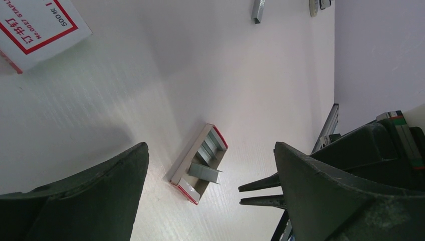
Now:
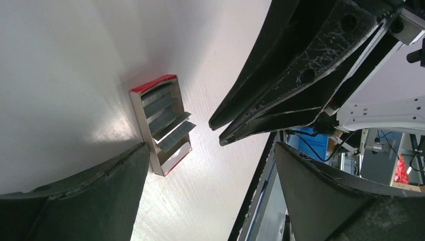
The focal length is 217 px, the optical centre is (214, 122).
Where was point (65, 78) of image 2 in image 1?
[165, 128]
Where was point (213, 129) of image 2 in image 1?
moved
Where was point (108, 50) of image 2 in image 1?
[188, 112]
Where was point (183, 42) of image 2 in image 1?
[231, 104]
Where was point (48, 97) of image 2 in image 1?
[156, 139]
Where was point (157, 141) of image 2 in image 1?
moved
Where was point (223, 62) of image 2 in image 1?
[258, 116]
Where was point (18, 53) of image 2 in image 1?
[149, 116]
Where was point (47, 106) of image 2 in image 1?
[155, 144]
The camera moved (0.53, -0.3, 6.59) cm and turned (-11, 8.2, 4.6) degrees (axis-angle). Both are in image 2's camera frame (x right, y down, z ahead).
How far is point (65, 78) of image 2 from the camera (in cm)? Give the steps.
In image 1: (165, 128)
Lens distortion: small
Without the rotation = (165, 128) rotated by (11, -8.2, -4.6) degrees = (129, 91)
Parallax in x = 129 − 65 = 64 px
Pixels from centre = 129 − 214 = -85 px
Depth = (focal length × move right − pixels from centre × move ahead) / parallax = (217 × 0.53 − (-85) × 6.59) / 64 = (115.01 − (-560.15)) / 64 = 675.16 / 64 = 10.5 cm
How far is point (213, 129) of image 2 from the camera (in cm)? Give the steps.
In image 1: it moved, so can't triangulate
Depth by eye ≈ 17.7 cm
